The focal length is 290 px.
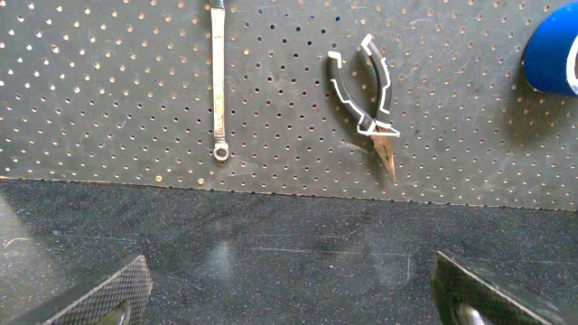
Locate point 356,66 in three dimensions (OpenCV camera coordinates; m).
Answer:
(0.078, -0.104, 0.313)

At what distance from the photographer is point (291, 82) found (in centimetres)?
32.0

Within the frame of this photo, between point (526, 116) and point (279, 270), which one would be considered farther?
point (526, 116)

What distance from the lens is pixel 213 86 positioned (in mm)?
318

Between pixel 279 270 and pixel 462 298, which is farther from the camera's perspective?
pixel 279 270

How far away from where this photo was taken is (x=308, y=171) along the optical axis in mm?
370

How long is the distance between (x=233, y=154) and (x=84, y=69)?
0.598 ft

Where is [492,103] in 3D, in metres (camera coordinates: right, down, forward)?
(0.238, -0.069, 0.330)

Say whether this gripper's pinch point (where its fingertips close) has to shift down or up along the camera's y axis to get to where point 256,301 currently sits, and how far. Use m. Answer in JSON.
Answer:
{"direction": "down", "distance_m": 0.083}

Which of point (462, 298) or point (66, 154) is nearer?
point (462, 298)

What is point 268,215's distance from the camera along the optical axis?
1.148ft

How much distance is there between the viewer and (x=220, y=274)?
0.271 m

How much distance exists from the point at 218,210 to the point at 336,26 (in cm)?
24.2

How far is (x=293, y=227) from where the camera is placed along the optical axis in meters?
0.334

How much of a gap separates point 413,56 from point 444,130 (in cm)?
9.9

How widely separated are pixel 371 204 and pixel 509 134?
0.599 ft

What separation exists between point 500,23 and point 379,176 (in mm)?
203

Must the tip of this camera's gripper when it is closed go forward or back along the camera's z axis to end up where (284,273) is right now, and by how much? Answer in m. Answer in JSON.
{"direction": "forward", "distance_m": 0.181}

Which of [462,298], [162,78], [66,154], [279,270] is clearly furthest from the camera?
[66,154]

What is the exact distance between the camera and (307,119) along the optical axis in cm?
33.9

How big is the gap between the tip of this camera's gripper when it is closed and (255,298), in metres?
0.177

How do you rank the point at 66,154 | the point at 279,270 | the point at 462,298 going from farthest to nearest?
the point at 66,154 → the point at 279,270 → the point at 462,298

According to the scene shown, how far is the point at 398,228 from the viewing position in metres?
0.347

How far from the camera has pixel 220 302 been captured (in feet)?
0.809

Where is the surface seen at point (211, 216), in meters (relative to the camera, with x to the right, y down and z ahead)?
(-0.084, 0.061, 0.340)

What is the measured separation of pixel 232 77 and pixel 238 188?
0.460ft

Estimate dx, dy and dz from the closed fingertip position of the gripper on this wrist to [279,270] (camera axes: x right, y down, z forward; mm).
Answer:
(-4, 67, 184)
